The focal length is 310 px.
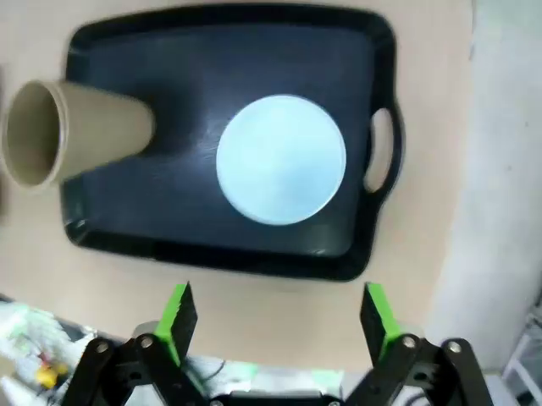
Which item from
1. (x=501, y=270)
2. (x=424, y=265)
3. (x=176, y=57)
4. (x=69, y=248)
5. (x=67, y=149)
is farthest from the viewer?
(x=501, y=270)

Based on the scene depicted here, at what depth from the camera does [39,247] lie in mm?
397

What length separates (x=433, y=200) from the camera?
12.83 inches

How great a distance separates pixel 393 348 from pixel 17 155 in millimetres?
296

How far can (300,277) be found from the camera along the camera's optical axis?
1.087 feet

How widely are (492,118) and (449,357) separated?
1.416m

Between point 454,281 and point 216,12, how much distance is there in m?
1.491

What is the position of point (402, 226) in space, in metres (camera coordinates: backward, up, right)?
(-0.337, -0.019, 0.149)

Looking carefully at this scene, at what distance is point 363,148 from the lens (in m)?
0.317

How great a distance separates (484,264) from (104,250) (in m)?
1.564

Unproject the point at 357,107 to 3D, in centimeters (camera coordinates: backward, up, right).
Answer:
(-30.7, 10.8, 8.8)

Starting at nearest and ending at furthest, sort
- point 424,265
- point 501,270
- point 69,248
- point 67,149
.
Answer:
point 67,149 → point 424,265 → point 69,248 → point 501,270

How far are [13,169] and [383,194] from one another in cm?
34.9

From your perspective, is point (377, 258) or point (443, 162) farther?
point (377, 258)

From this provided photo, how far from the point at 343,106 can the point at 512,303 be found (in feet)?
5.661

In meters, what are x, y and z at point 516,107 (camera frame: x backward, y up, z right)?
(-1.045, 0.468, 1.109)

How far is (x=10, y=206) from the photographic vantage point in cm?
38.7

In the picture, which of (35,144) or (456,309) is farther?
(456,309)

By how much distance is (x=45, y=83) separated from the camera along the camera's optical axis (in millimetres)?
165

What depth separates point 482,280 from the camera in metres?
1.279

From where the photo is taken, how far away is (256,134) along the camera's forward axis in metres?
0.266

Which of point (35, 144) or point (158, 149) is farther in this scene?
point (158, 149)

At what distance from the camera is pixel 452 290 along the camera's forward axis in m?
1.306
